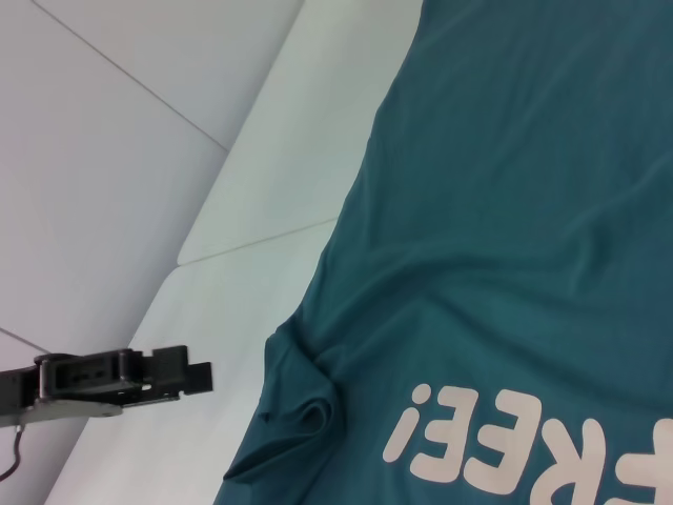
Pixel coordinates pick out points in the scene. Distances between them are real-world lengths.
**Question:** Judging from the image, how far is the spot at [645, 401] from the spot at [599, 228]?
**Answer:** 0.105 metres

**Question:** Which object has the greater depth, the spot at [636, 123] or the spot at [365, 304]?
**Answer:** The spot at [365, 304]

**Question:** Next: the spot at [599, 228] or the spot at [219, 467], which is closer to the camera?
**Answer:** The spot at [599, 228]

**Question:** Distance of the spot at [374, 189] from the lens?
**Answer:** 0.547 metres

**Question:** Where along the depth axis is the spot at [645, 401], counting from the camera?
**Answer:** 0.279 metres

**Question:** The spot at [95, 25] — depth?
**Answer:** 0.862 metres

